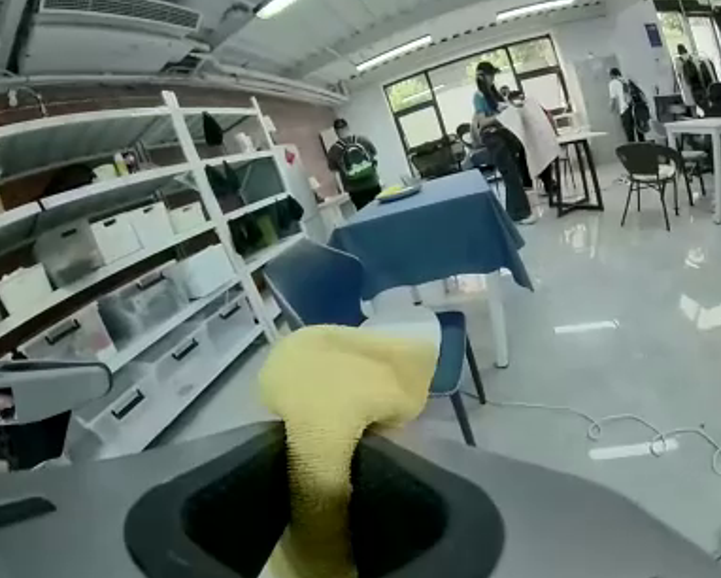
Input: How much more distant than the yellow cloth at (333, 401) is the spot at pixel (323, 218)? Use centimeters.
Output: 329 cm
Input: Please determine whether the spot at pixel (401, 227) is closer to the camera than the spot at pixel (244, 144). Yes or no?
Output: Yes
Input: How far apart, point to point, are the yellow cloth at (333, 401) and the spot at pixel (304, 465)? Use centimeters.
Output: 3 cm
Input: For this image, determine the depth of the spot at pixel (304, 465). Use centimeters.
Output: 9 cm
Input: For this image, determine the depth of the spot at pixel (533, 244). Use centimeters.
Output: 225 cm
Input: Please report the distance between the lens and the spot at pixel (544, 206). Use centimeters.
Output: 301 cm
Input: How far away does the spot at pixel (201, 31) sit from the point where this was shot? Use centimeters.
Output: 190 cm
